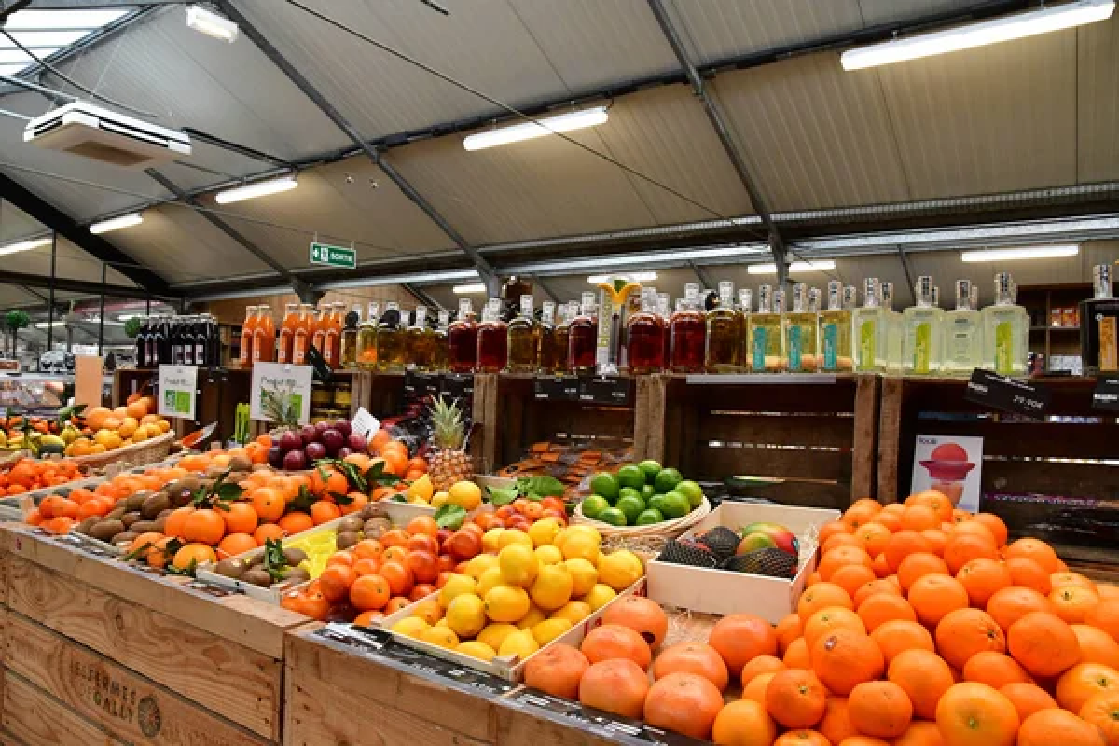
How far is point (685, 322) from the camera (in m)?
2.324
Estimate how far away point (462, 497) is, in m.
2.164
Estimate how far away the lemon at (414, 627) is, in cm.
145.1
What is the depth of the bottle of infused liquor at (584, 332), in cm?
253.5
